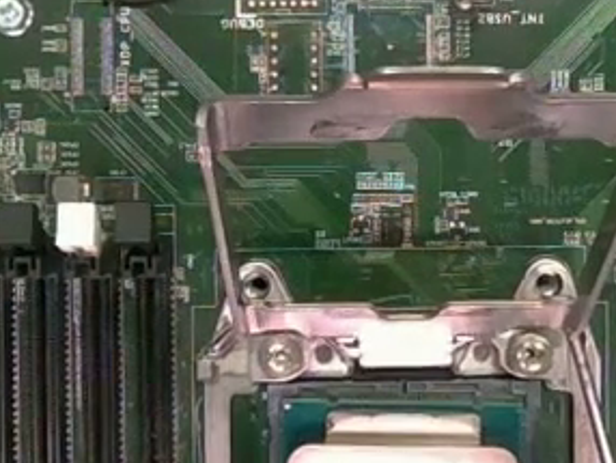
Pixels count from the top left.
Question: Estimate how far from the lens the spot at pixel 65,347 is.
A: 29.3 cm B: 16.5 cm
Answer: B: 16.5 cm

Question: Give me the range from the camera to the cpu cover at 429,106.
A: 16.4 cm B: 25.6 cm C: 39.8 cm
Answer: A: 16.4 cm

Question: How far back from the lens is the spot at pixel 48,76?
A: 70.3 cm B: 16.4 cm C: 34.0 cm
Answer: B: 16.4 cm

